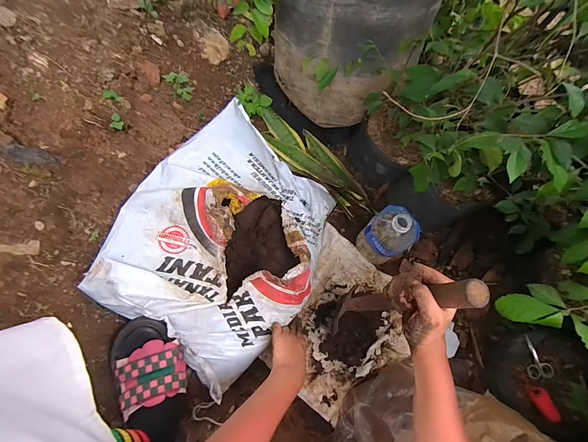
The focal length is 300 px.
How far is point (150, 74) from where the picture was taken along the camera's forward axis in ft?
2.036

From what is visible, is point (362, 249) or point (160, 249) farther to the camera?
point (362, 249)

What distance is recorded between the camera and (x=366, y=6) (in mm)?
486

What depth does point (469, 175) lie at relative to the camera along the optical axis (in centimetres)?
54.5

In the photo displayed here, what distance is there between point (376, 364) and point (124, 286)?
492 mm

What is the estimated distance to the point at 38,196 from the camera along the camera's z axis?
0.496m

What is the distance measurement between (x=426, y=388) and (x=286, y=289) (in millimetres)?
303

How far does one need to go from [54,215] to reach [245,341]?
402mm

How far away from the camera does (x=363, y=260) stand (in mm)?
671

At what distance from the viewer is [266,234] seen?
617 millimetres

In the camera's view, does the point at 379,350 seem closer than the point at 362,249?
Yes

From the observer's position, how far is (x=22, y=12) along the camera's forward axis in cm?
54.5

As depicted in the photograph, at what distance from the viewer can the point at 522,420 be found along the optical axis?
391 mm

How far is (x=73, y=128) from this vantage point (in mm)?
513

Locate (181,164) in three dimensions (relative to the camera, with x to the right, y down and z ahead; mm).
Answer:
(-221, -110, 585)

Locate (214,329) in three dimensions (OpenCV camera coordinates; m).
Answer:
(-0.145, 0.198, 0.544)

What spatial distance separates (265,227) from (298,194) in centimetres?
11.0

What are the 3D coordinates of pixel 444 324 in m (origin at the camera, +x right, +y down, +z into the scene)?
(0.161, 0.111, 0.318)

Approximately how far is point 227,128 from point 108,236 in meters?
0.309

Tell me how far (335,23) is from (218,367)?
0.643 meters

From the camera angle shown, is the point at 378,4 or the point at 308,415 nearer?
the point at 378,4
